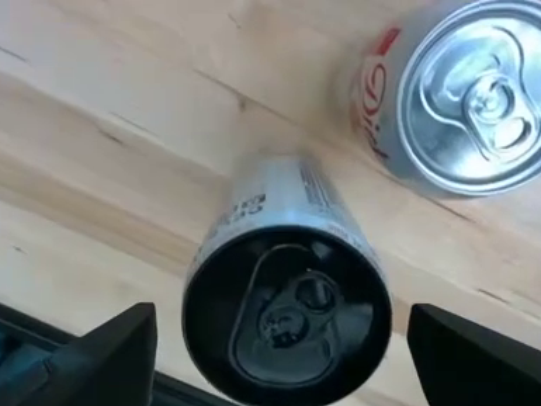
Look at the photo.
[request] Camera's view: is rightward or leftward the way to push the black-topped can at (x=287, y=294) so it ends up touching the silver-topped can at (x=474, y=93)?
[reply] rightward
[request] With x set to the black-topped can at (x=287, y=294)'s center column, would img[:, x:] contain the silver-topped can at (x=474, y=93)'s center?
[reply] yes
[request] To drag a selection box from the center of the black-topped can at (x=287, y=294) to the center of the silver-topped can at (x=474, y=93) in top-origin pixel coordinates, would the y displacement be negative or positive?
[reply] negative
